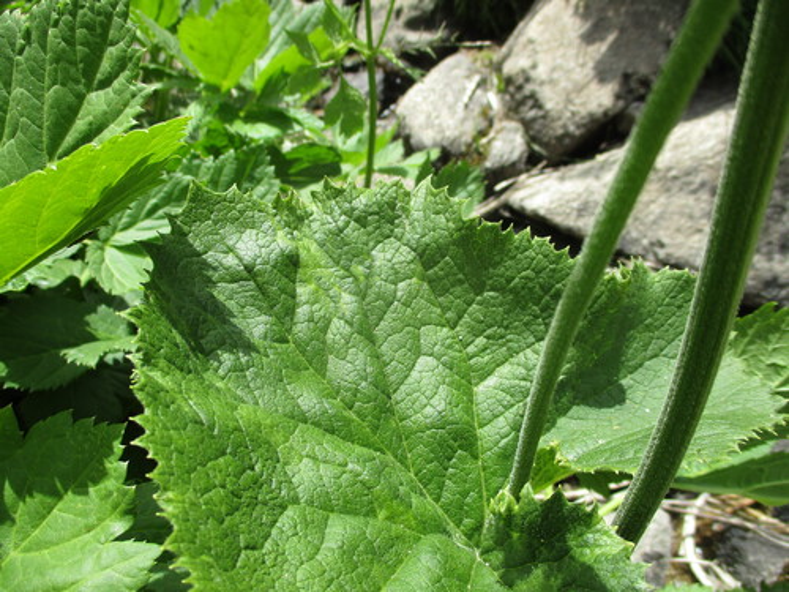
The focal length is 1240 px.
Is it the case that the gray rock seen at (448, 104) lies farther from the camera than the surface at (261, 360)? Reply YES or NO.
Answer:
YES
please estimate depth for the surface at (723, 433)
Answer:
49.3 cm or so.
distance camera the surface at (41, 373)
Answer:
55.4 cm from the camera.
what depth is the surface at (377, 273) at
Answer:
Looks like 50.1 cm.
